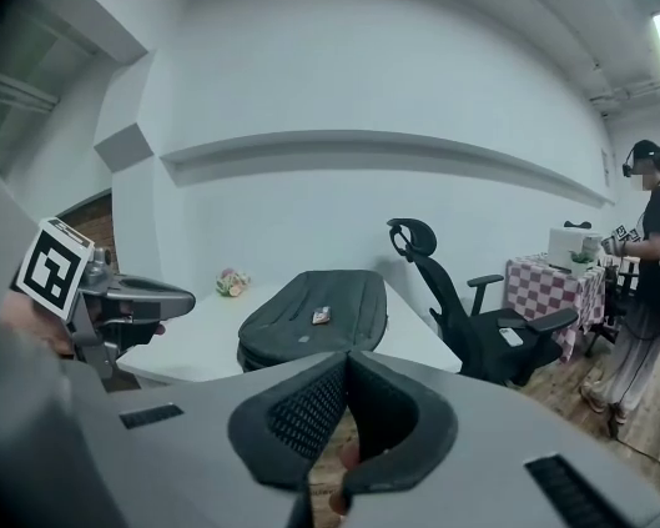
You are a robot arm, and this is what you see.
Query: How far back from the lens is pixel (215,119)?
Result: Roughly 74.0 cm.
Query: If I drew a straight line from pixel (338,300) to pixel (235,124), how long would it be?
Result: About 95.1 cm, straight-line.
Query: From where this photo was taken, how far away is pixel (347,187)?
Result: The depth is 99.3 cm.
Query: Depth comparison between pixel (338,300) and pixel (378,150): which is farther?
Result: That would be pixel (378,150).
